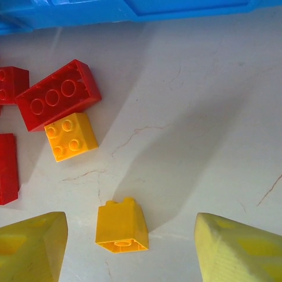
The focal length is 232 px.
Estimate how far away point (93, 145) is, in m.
0.188
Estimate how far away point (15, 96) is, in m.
0.195
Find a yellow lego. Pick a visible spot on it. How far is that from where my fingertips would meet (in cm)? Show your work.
Where the fingertips would meet: pixel (131, 223), depth ≈ 9.4 cm
Yellow lego: pixel (121, 225), depth ≈ 16.9 cm
Ahead = object depth - fingertip depth = 16.9 - 9.4 = 7.5 cm
Right of the fingertips ≈ -0.6 cm
Down from the fingertips ≈ 2.9 cm
Total distance = √(ahead² + right² + down²) = √(7.5² + (-0.6)² + 2.9²) = 8.1 cm
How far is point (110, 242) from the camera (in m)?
0.180
